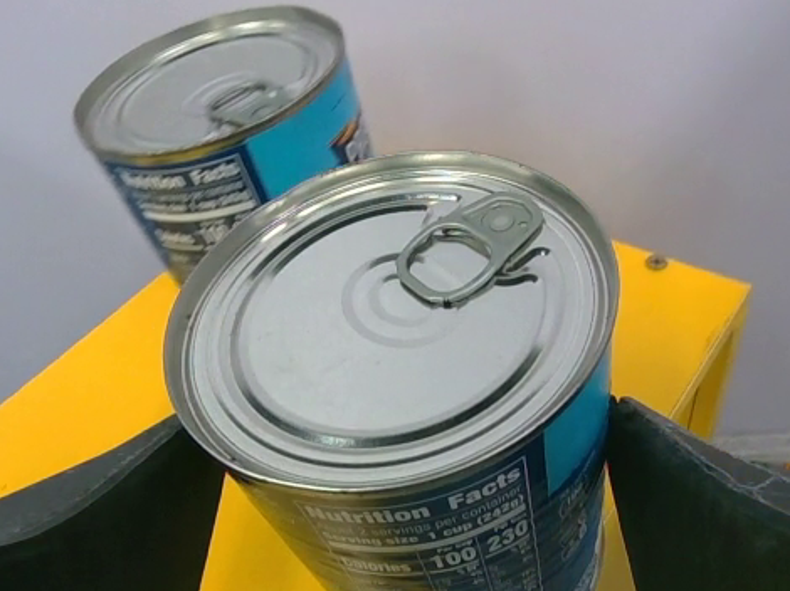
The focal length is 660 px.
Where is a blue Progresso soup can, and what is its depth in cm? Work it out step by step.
Location: (231, 108)
Edge pixels: (119, 191), (343, 42)
Apparent span = √((343 - 119)² + (191 - 42)²) = 269 px
Actual span ≈ 8.0 cm
Distance = focal length × actual span / apparent span = 660 × 8.0 / 269 = 19.6 cm
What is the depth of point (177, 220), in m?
0.190
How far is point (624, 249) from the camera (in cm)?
27.5
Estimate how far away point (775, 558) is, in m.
0.077
